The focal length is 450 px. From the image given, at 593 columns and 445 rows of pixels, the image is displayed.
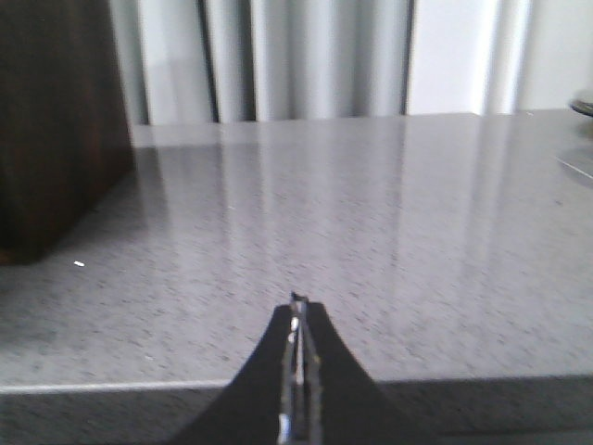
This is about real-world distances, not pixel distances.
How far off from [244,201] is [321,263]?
5.76 inches

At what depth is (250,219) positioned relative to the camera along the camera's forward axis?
0.414 meters

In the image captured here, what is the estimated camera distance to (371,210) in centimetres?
42.0

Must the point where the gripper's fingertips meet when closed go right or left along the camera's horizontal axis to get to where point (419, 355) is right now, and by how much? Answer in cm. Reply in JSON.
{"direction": "right", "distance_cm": 6.3}

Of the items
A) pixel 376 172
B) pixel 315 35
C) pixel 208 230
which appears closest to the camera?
pixel 208 230

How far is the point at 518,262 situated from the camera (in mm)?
327

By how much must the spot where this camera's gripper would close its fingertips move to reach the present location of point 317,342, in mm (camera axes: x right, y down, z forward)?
(3, -6, -26)

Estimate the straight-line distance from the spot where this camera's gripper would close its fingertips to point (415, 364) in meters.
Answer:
0.140

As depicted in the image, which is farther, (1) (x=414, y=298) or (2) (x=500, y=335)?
(1) (x=414, y=298)

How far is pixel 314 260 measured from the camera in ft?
1.114

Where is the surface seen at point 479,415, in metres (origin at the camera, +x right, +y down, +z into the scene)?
(0.092, 0.104, 0.234)

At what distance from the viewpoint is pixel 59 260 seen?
0.353 meters

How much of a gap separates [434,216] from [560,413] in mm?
198

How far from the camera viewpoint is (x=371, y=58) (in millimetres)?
792

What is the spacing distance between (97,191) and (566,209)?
44.6cm

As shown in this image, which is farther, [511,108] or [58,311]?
[511,108]

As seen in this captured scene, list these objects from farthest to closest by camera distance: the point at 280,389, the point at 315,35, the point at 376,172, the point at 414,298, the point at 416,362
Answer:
the point at 315,35
the point at 376,172
the point at 414,298
the point at 416,362
the point at 280,389

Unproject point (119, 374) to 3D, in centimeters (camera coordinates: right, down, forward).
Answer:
(-9.4, 8.4, 23.8)

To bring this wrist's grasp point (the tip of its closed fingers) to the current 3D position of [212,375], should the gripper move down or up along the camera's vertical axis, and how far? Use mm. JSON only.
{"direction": "down", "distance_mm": 52}

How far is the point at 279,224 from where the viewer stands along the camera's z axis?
0.399 m

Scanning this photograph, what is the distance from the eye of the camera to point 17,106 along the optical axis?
1.072 feet

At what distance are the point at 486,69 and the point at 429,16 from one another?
13.5 centimetres

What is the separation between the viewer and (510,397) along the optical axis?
23.0 cm

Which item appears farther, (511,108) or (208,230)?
(511,108)

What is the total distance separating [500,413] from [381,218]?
19.9cm

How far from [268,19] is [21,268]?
1.830 feet

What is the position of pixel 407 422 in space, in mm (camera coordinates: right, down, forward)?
(16, 30, 66)
